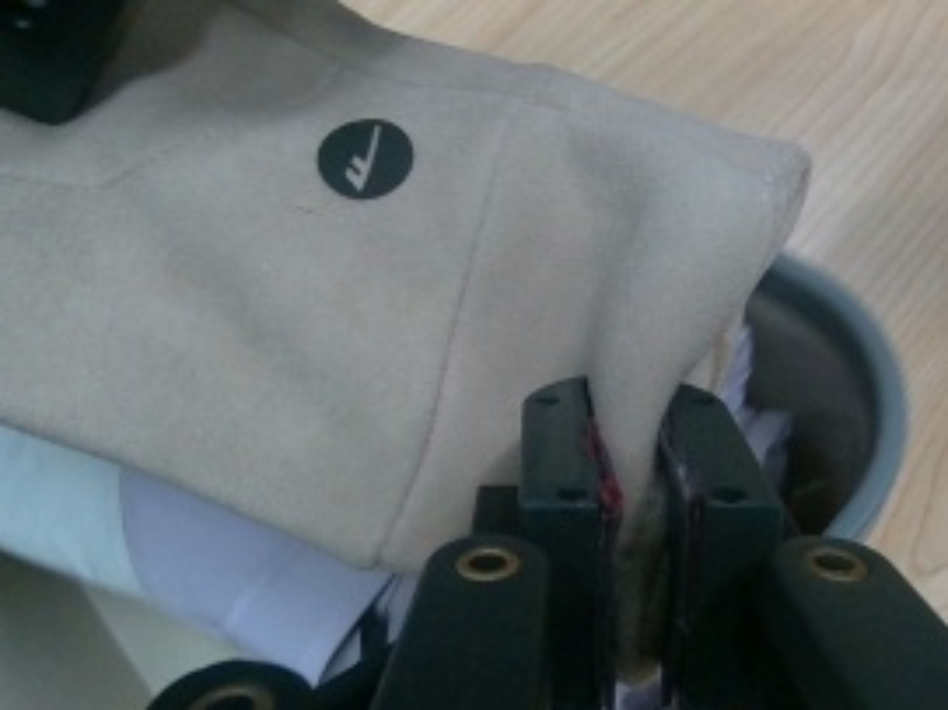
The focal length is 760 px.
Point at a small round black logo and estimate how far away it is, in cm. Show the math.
Position in the image: (369, 148)
Edge pixels: (320, 159), (411, 159)
Span in pixels = 411 − 320 = 91 px
Actual span ≈ 1.6 cm
Depth = focal length × actual span / span in pixels = 760 × 1.6 / 91 = 13.4 cm
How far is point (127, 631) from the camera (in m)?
0.236
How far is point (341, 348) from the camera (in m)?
0.111
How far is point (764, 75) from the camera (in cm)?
29.7
